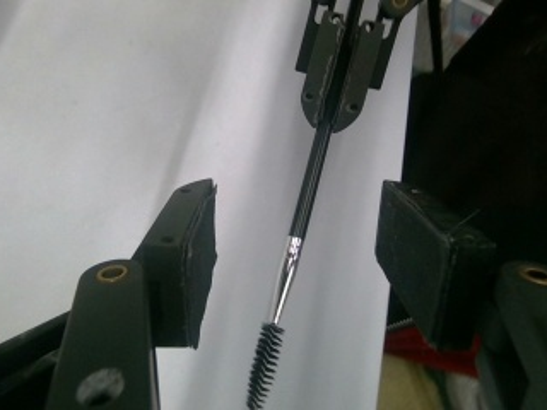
[request] Estimate the distance between the camera and the spot at [508, 386]. (Unit: centimetres) Use a full sentence.
[reply] Seen from the camera, the spot at [508, 386] lies at a depth of 6.4 cm.
[request] Which would the camera see as farther away: the spot at [158, 258] or the brush at [299, 231]? Use a full sentence.
[reply] When the spot at [158, 258] and the brush at [299, 231] are compared by camera distance, the farther is the brush at [299, 231].
[request] Compute the depth of the spot at [178, 286] in camera coordinates. (Unit: centimetres) Use a full sentence.
[reply] Relative to the camera, the spot at [178, 286] sits at a depth of 7.5 cm.
[request] So how far away from us is the spot at [407, 260] in this picture? (Unit: centimetres) Use a full sentence.
[reply] The spot at [407, 260] is at a depth of 8.9 cm.
